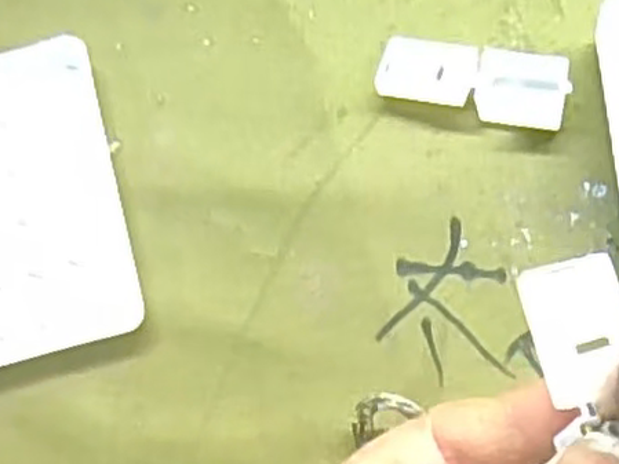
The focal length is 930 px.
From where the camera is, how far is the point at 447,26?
0.957 ft

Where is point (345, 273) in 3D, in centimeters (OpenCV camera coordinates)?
(1.1, 1.2, 26.8)

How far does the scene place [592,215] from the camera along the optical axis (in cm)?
26.4

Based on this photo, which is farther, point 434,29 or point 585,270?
point 434,29

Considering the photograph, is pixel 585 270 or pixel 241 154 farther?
pixel 241 154

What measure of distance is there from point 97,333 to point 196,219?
43mm

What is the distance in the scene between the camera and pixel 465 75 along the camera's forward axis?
0.278 meters

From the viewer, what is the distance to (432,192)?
272 millimetres

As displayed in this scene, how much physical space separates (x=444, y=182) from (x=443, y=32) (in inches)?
1.99

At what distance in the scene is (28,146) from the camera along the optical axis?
0.968 ft

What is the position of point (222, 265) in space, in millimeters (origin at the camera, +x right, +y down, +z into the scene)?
(-24, 10, 276)

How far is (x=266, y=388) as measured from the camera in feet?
0.856

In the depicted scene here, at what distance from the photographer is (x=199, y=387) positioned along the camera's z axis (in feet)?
0.865

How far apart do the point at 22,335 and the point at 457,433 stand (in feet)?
0.465

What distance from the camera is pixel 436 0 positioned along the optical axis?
29.6cm

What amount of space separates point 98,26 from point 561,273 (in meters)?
0.190

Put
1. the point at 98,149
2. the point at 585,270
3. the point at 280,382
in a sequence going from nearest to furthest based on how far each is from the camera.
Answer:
the point at 585,270
the point at 280,382
the point at 98,149

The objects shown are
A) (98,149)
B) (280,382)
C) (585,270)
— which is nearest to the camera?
(585,270)

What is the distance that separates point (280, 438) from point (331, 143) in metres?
0.088

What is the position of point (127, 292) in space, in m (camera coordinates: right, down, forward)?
(-0.049, 0.017, 0.270)

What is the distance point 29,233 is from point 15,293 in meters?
0.018

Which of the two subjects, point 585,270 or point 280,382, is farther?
point 280,382

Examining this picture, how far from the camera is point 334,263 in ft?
0.883
